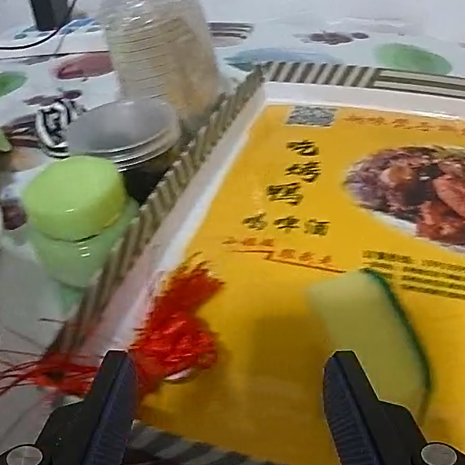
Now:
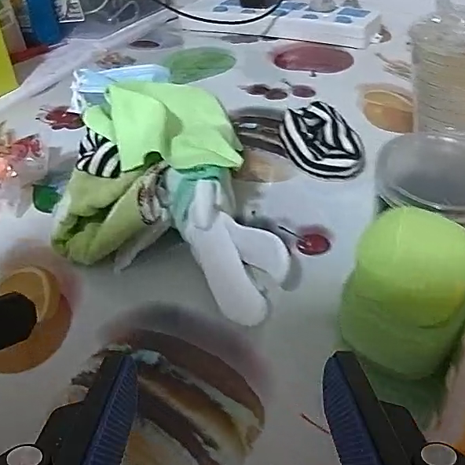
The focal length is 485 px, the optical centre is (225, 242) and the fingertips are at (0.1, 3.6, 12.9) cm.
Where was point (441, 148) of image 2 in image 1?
[121, 110]
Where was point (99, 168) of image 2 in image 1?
out of view
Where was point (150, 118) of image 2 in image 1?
out of view
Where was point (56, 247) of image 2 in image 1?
out of view
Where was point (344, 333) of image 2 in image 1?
[50, 268]
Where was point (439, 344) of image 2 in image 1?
[97, 257]
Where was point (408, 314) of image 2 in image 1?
[66, 237]
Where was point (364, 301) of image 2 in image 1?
[46, 237]
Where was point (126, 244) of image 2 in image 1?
out of view
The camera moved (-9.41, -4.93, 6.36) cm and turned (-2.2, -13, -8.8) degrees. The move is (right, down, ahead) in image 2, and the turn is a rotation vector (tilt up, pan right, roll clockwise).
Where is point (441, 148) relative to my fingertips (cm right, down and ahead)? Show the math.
Match in image 1: (121, 110)
Lens distortion: too large to triangulate
Depth ~ 22.9 cm
Right of the camera ~ 11.1 cm
Down from the camera ~ -4.8 cm
From the fingertips = (right, down, depth) - fingertips = (11.1, -4.8, 22.9) - (0.1, 3.6, 12.9) = (11.0, -8.4, 10.0) cm
Is that point where the fingertips would close? no
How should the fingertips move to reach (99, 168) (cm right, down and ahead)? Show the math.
Match in image 1: out of view, so can't triangulate
Depth ~ 30.1 cm
Right of the camera ~ -8.1 cm
Down from the camera ~ -4.7 cm
From the fingertips = (right, down, depth) - fingertips = (-8.1, -4.7, 30.1) - (0.1, 3.6, 12.9) = (-8.2, -8.3, 17.2) cm
Is that point where the fingertips would close? no
